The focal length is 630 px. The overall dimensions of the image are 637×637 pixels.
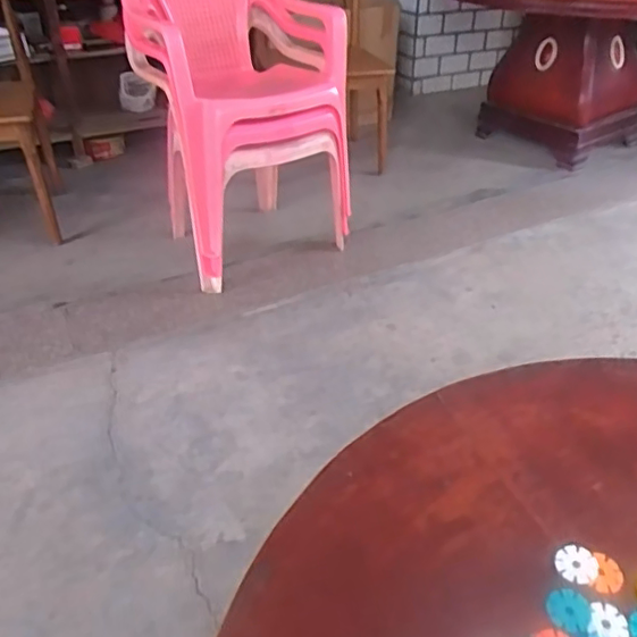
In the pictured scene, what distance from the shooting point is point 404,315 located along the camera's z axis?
1610 mm

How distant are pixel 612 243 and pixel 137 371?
4.636 feet

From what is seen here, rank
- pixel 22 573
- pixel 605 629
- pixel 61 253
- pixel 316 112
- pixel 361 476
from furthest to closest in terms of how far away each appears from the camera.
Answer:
pixel 61 253
pixel 316 112
pixel 22 573
pixel 361 476
pixel 605 629

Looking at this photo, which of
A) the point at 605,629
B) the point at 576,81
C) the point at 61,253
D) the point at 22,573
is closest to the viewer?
the point at 605,629

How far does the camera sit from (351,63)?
2.046 meters

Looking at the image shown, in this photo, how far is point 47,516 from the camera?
1168 millimetres

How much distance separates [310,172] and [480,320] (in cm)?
88.2

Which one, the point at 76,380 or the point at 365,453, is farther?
the point at 76,380

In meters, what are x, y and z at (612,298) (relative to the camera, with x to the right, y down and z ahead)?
(0.787, -0.056, 1.659)

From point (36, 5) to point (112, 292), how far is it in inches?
45.20

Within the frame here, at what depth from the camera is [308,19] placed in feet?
5.471

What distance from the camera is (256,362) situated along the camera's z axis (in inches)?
58.81

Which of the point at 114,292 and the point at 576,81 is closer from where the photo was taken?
the point at 114,292

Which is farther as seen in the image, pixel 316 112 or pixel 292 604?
pixel 316 112

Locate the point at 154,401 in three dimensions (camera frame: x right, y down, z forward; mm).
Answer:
(-349, 174, 1393)

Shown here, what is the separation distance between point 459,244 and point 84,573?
1.267 metres

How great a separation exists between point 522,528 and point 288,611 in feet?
0.666

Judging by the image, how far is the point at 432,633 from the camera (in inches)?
18.36

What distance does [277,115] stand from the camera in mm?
1520

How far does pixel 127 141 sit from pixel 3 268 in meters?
0.755

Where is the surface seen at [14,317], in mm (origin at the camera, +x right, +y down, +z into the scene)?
(-747, -7, 1595)

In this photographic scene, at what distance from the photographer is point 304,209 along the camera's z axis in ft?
6.847

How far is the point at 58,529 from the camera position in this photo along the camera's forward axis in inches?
45.12
